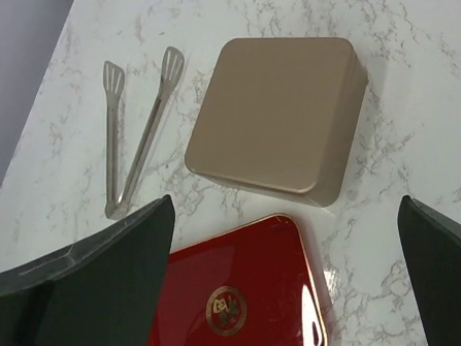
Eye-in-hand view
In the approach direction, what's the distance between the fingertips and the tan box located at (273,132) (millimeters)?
223
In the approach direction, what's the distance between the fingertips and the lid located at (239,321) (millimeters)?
70
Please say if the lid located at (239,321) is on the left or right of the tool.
left
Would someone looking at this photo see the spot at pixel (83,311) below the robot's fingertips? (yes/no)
yes
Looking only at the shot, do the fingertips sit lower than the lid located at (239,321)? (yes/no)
no
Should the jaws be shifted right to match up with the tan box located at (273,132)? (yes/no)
no
